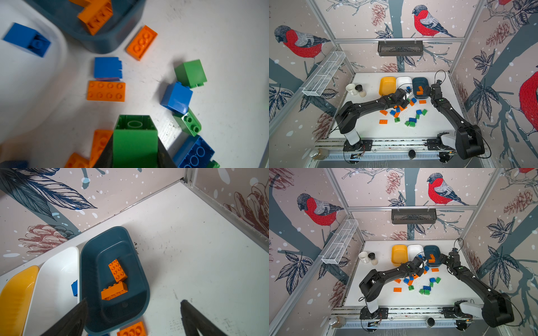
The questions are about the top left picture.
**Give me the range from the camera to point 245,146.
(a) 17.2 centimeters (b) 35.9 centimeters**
a

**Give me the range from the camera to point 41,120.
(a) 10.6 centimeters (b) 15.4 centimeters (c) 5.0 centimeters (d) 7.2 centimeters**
b

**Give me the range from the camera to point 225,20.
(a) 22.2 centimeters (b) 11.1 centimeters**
a

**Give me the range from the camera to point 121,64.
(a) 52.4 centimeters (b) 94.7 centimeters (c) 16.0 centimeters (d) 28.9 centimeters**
c

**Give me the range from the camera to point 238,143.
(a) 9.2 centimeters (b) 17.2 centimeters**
b

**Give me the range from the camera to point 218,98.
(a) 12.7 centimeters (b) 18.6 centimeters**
b

